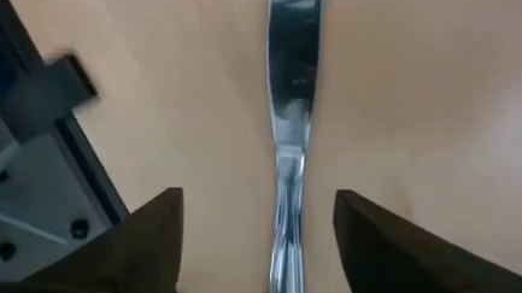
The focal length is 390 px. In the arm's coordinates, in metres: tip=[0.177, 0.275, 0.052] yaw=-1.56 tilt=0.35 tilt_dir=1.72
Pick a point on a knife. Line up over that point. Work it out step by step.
Knife: pixel (294, 97)
Spot straight below the gripper: (295, 132)
Offset right in the image ~ -0.001 m
Offset up in the image ~ 0.015 m
Image right, in the arm's axes = (cos(yaw), sin(yaw)) = (cos(-1.56), sin(-1.56)) = (0.011, -1.000)
Image up, in the arm's axes = (-sin(yaw), cos(yaw)) = (1.000, 0.011)
Move = offset right * image right + offset up * image up = -0.001 * (0.011, -1.000) + 0.015 * (1.000, 0.011) = (0.015, 0.001) m
New position = tip + move = (0.177, 0.275) + (0.015, 0.001) = (0.192, 0.276) m
Distance to move = sqrt(0.015**2 + 0.001**2) = 0.015 m
Already lined up (within 0.02 m)? 0.015 < 0.02, so yes
